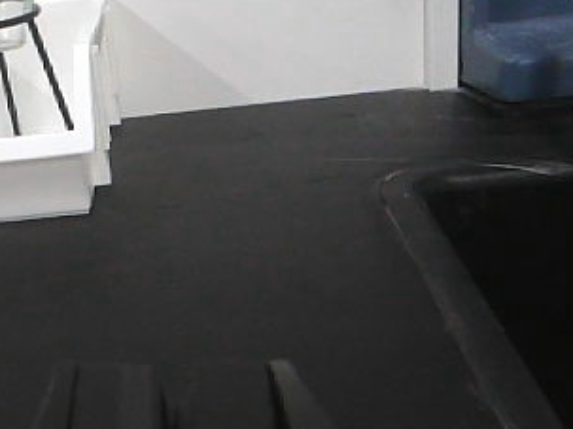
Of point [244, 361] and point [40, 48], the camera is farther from point [40, 48].
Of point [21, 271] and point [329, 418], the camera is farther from point [21, 271].
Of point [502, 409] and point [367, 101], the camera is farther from point [367, 101].
